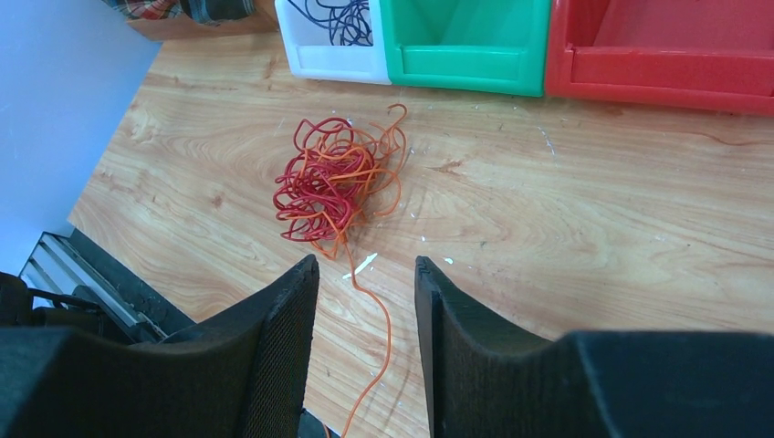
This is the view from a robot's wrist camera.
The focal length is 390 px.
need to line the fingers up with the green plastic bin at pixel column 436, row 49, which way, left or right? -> right
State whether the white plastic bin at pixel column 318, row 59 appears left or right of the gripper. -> left
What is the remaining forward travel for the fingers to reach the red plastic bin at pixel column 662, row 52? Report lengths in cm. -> 11.2cm
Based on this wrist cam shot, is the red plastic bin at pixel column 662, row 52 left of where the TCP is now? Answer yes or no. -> no
